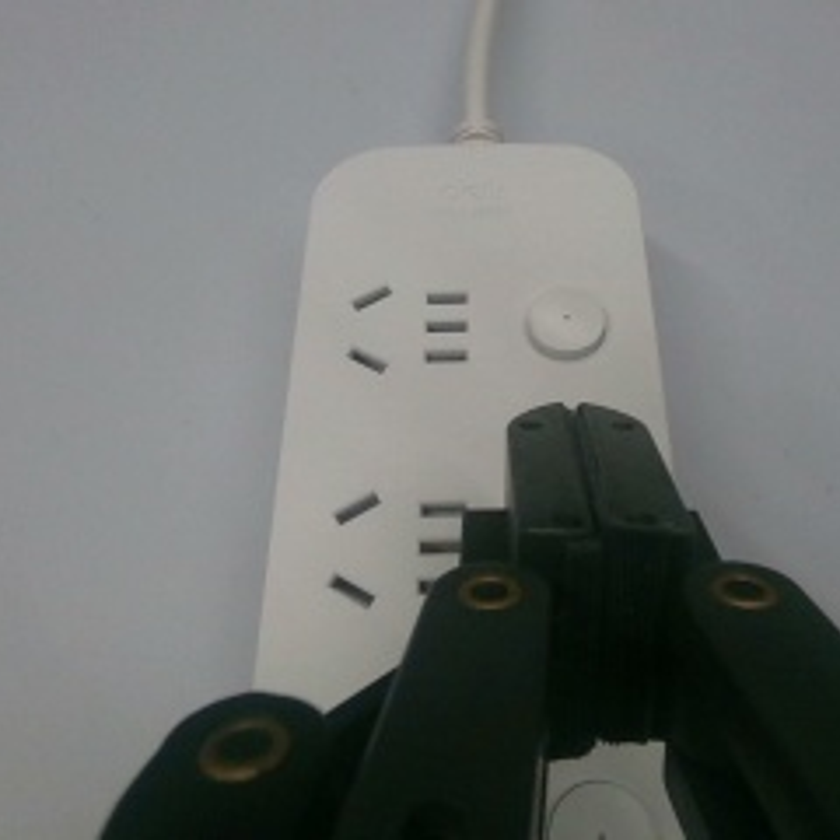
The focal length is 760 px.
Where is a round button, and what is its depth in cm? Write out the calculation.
Location: (565, 316)
Edges: (526, 323), (607, 323)
Span in the image = 607 − 526 = 81 px
True span ≈ 1.5 cm
Depth = focal length × true span ÷ span in the image = 760 × 1.5 ÷ 81 = 14.1 cm
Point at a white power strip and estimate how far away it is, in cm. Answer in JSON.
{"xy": [477, 320], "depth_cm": 14.2}
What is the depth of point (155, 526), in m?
0.16
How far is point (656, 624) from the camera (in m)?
0.08
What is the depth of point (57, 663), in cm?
14.6
